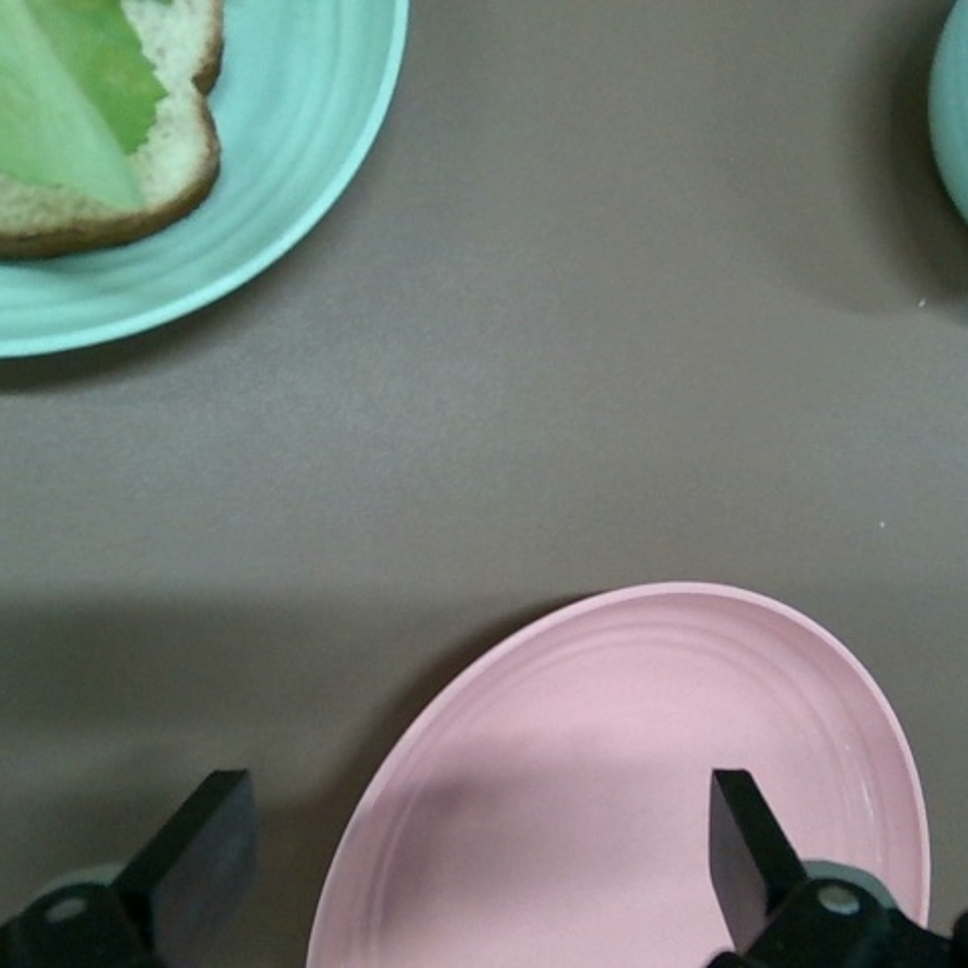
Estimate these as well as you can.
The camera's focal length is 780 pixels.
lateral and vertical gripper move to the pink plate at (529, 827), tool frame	Right: 0.9 cm, down: 4.1 cm
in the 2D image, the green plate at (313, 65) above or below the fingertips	Above
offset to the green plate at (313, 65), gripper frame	Left: 4.7 cm, up: 16.9 cm, forward: 5.2 cm
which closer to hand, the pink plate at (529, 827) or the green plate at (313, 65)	The pink plate
